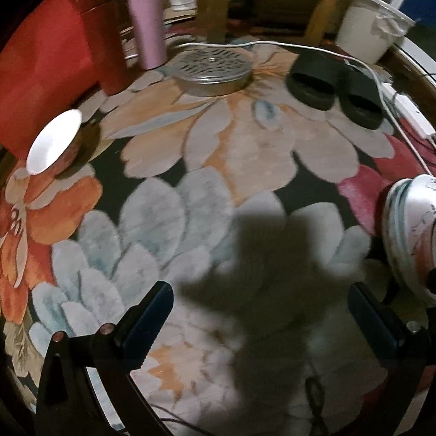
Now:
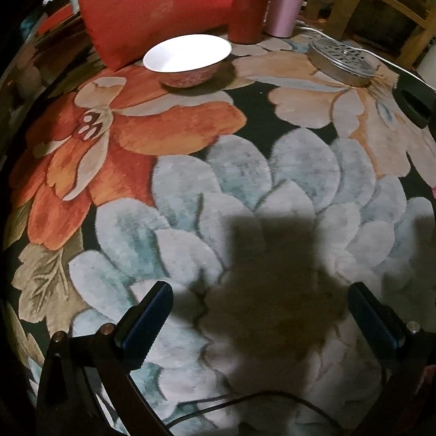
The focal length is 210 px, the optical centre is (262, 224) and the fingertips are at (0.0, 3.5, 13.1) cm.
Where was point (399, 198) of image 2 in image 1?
[271, 218]
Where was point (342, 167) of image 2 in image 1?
[188, 208]
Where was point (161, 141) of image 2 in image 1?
[52, 229]
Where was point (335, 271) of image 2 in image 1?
[188, 323]
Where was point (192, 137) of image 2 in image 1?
[68, 221]
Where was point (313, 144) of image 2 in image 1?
[157, 193]
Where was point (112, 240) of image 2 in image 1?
[43, 314]
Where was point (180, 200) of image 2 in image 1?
[68, 279]
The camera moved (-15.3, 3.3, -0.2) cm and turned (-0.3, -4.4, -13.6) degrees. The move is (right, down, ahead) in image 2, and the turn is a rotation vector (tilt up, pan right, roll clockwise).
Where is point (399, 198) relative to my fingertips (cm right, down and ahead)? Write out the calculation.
Match in image 1: (271, 218)
Lens distortion: too large to triangulate
Depth ~ 23.8 cm
Right of the camera ~ 18.5 cm
Down from the camera ~ -3.5 cm
From the fingertips = (right, down, depth) - fingertips = (18.5, -3.5, 23.8) - (0.0, 3.5, 13.1) = (18.5, -7.0, 10.7) cm
Would closing now pinch that exact spot? no
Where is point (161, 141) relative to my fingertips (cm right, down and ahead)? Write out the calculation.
Match in image 1: (52, 229)
Lens distortion: too large to triangulate
Depth ~ 19.8 cm
Right of the camera ~ -11.0 cm
Down from the camera ~ -9.1 cm
From the fingertips = (right, down, depth) - fingertips = (-11.0, -9.1, 19.8) - (0.0, 3.5, 13.1) = (-11.0, -12.6, 6.7) cm
Would closing now pinch that exact spot? no
